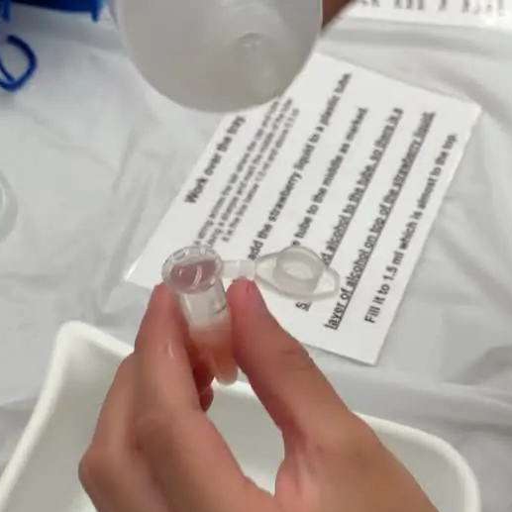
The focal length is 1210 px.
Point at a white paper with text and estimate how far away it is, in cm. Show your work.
Location: (325, 194)
Edge pixels: (142, 285), (476, 108)
Size in pixels = sqrt((476 - 142)^2 + (285 - 108)^2) = 378 px
Actual size: about 18.8 cm
Distance = focal length * actual size / size in pixels = 1210 * 18.8 / 378 = 60.2 cm
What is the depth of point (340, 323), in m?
0.552
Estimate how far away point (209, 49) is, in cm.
42.9
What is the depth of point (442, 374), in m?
0.538
